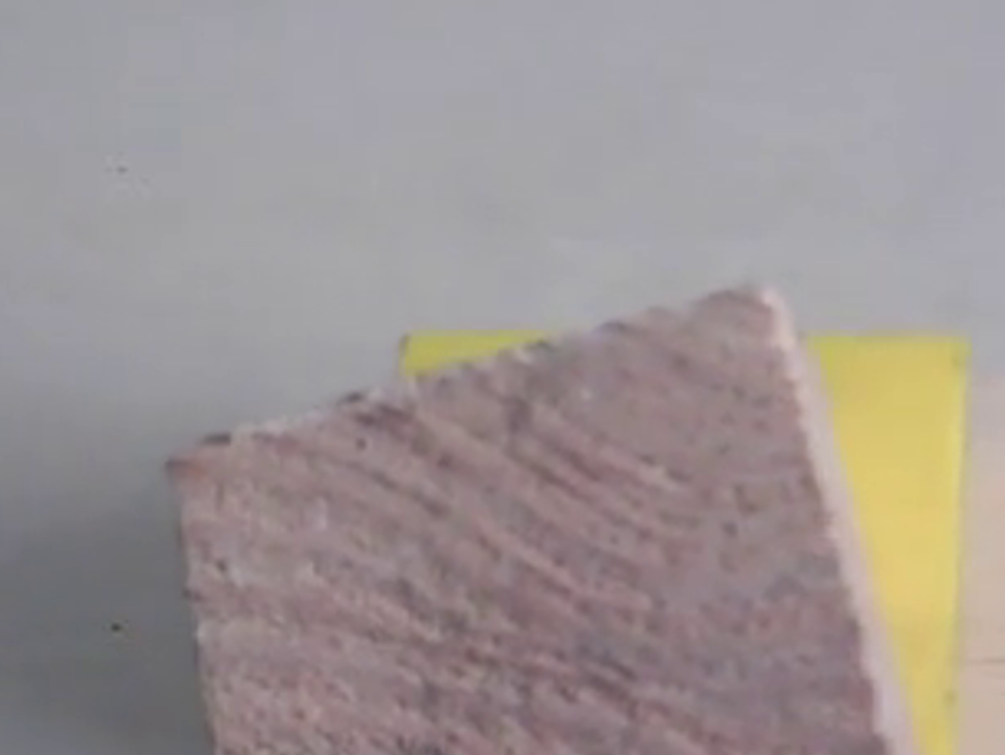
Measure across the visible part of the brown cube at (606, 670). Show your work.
Physical size ≈ 5.0 cm
Endpoints: (219, 747), (872, 619)
Apparent size = sqrt((872 - 219)^2 + (747 - 619)^2) = 665 px
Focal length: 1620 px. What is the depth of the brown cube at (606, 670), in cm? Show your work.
Distance = focal length * physical size / apparent size = 1620 * 5.0 / 665 = 12.2 cm
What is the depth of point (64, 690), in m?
0.34
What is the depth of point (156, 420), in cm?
34.2
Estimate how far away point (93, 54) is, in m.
0.36
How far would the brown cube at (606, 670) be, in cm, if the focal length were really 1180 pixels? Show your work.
Distance = focal length * physical size / apparent size = 1180 * 5.0 / 665 = 8.9 cm
